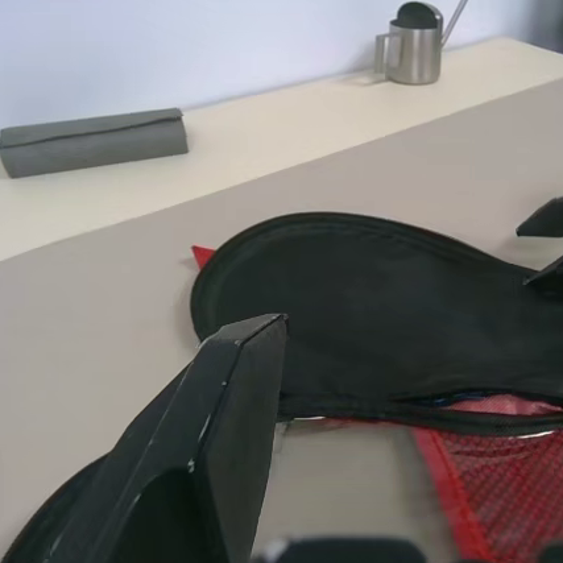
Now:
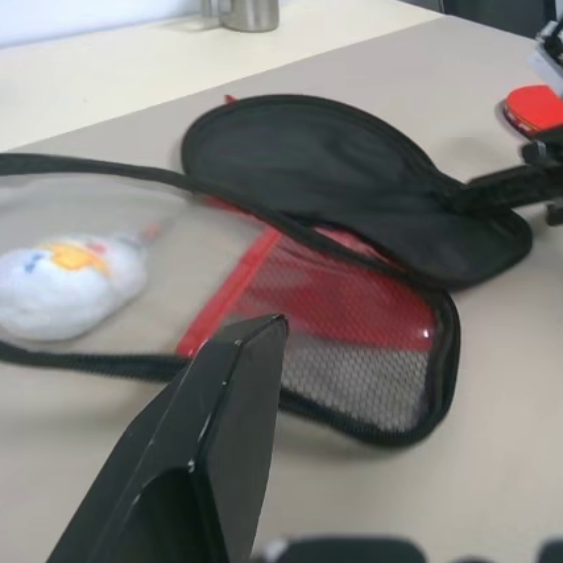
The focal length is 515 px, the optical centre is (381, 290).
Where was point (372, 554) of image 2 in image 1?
on the gripper
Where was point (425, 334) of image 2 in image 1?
out of view
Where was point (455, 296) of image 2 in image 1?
out of view
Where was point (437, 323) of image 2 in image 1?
out of view
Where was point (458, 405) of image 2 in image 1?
out of view
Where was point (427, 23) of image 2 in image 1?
out of view
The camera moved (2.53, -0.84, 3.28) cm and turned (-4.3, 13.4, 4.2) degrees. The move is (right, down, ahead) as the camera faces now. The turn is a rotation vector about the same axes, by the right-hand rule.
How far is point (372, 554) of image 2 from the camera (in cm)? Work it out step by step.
Match in image 1: it moves with the camera, so can't triangulate
Depth ≈ 5.3 cm
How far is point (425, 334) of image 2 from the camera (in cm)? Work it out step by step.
Match in image 1: out of view, so can't triangulate
Depth ≈ 28.4 cm
